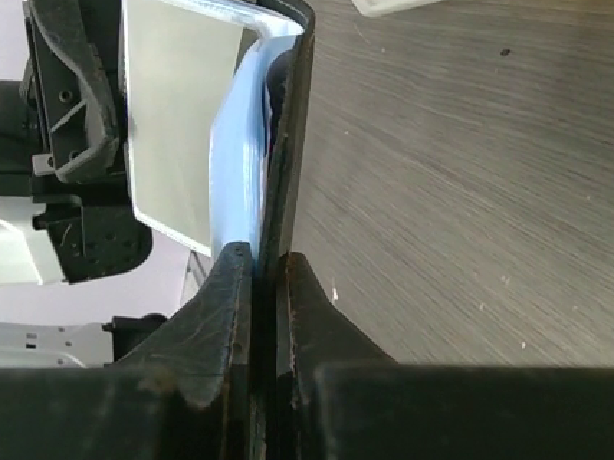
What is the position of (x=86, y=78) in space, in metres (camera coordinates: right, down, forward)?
(-0.084, -0.058, 0.231)

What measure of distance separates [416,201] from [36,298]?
0.61 m

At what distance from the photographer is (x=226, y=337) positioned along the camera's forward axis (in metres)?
0.09

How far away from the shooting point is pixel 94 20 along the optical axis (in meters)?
0.28

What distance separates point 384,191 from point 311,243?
0.12 metres

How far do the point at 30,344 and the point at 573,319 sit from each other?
40.5cm

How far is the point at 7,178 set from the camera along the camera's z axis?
36.8 cm

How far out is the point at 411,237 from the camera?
1.307ft

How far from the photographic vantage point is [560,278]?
0.955ft

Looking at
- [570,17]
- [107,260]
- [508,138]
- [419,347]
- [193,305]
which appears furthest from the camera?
[107,260]

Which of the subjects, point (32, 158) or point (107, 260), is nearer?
point (32, 158)

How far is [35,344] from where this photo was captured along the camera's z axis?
499 millimetres

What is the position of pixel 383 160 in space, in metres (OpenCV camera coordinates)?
(0.053, -0.049, 0.437)

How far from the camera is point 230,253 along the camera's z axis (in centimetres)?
13.0

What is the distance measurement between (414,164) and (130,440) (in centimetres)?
38.2

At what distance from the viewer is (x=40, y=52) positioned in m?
0.28

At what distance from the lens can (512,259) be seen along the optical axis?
31.8cm

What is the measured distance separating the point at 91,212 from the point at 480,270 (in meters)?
0.24

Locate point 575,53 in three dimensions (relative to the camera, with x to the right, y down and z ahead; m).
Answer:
(0.125, -0.083, 0.290)

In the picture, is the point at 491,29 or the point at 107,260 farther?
the point at 107,260

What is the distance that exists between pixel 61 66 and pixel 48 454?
28.2cm

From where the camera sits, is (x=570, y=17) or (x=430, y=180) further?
(x=430, y=180)

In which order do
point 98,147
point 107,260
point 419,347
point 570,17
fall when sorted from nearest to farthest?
point 98,147 → point 570,17 → point 419,347 → point 107,260
